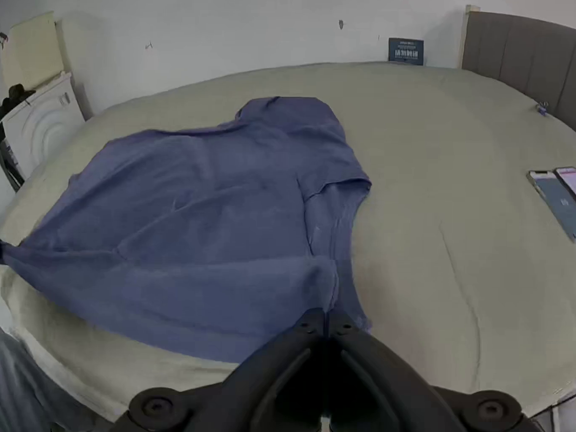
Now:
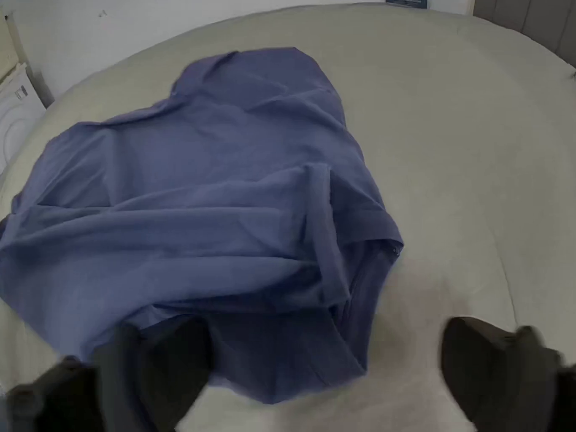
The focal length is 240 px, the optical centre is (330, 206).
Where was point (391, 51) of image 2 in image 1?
[384, 102]
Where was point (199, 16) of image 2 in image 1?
[235, 64]
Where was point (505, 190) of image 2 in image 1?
[443, 175]
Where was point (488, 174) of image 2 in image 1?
[432, 167]
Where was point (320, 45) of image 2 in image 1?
[335, 97]
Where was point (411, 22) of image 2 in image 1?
[404, 79]
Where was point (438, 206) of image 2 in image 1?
[397, 180]
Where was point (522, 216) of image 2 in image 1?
[453, 187]
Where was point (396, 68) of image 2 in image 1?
[385, 113]
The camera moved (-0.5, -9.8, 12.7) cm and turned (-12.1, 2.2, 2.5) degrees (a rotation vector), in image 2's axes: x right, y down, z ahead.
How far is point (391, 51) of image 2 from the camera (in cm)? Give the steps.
Match in image 1: (384, 102)
Lens distortion: too large to triangulate
Depth by eye ≈ 31.3 cm
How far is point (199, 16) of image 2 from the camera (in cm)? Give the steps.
Match in image 1: (235, 64)
Lens distortion: too large to triangulate
Depth by eye ≈ 64.6 cm
